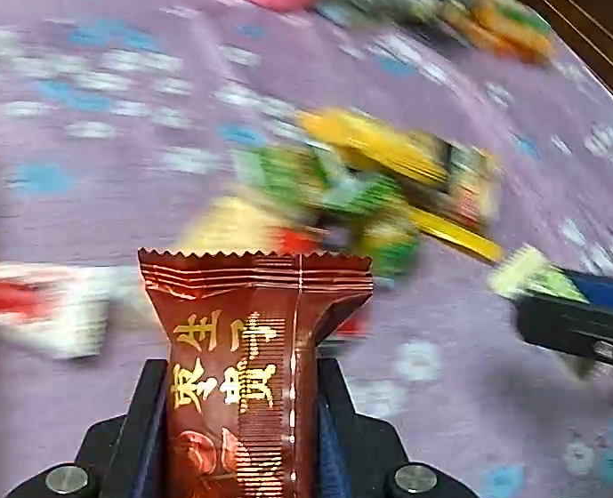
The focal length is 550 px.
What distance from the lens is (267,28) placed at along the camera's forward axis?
449 mm

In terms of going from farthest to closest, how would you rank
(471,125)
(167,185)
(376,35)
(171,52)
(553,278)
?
(376,35), (471,125), (171,52), (167,185), (553,278)

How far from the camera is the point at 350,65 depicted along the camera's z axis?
1.431 feet

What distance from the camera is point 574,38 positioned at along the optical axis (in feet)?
3.892

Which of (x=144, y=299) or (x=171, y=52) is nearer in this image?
(x=144, y=299)

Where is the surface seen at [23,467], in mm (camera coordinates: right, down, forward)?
(-99, 80, 166)

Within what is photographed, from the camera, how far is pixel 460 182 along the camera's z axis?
33.3cm

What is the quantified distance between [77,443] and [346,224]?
159 mm

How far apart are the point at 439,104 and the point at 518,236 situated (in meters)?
0.143

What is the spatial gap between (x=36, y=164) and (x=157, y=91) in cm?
10.3

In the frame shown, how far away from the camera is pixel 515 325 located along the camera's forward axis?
0.642ft

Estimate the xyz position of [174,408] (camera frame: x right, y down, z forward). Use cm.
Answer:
(-2.4, 3.0, 9.6)

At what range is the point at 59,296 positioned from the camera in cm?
20.0

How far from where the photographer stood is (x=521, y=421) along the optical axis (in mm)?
244

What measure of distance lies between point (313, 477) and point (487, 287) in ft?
0.769

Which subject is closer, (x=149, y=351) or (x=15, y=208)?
(x=149, y=351)

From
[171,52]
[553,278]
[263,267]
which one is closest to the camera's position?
[263,267]

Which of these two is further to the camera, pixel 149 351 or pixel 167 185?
pixel 167 185

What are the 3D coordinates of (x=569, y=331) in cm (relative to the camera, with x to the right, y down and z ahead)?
(9.4, 2.9, 17.8)

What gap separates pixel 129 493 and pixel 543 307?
0.161 metres

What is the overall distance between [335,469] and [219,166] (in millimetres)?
243

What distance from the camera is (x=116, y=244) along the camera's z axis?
25.0cm

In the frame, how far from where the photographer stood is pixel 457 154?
1.165 feet
